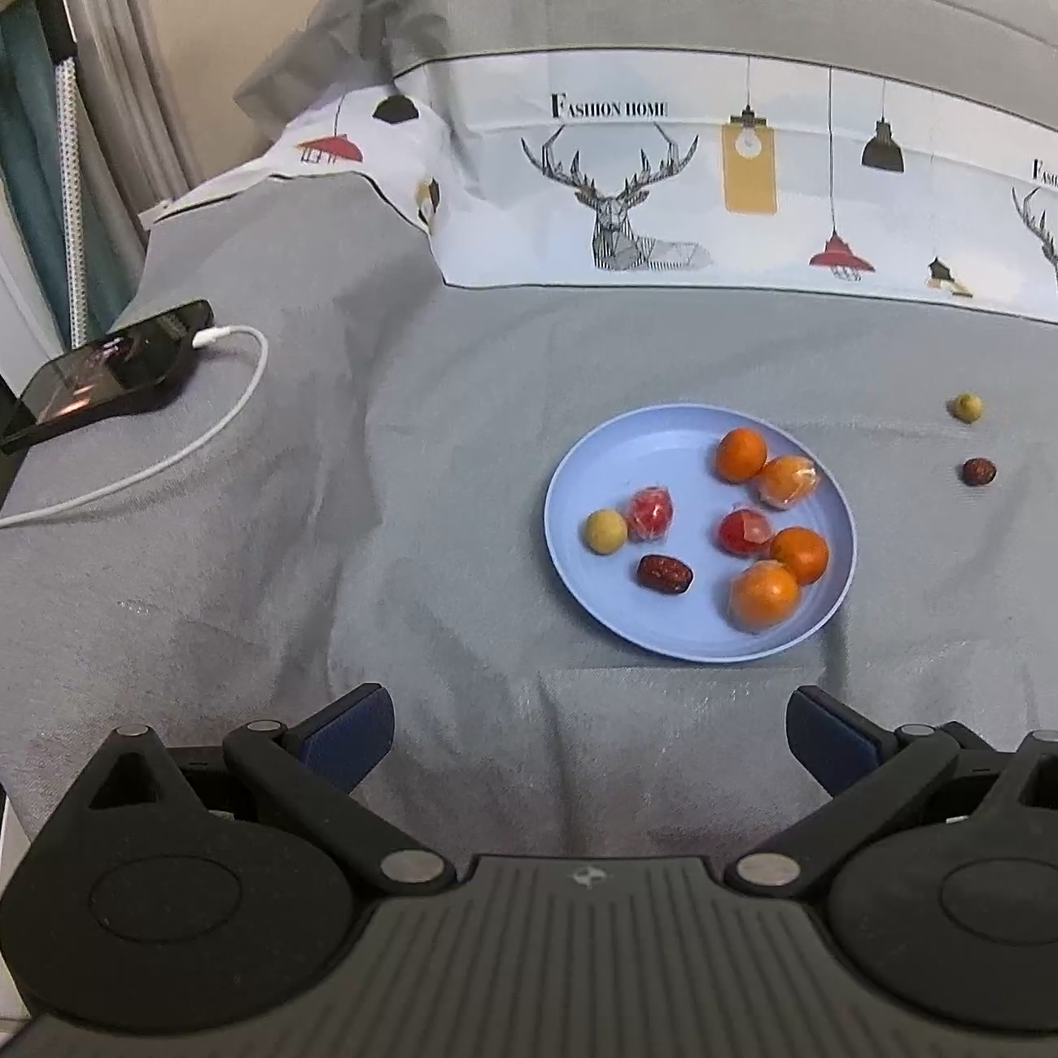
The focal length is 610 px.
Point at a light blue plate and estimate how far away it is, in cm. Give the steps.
Pixel: (668, 442)
Opposite edges: (550, 483), (850, 583)
Size in the image = √((850 − 550)² + (583 − 483)²) = 316 px
Actual size ≈ 19.6 cm
Distance from the camera = focal length × actual size / size in the image = 610 × 19.6 / 316 = 37.8 cm
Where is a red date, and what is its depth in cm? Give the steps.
Pixel: (663, 574)
Opposite edges: (638, 565), (690, 583)
Size in the image = √((690 − 638)² + (583 − 565)²) = 55 px
Actual size ≈ 3.2 cm
Distance from the camera = focal length × actual size / size in the image = 610 × 3.2 / 55 = 35.5 cm
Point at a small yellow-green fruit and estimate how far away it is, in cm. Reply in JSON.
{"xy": [967, 405], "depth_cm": 43.9}
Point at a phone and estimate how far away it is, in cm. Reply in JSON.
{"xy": [134, 369], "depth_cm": 23.7}
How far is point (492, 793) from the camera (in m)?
0.30
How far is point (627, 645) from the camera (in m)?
0.34
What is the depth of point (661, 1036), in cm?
3.7
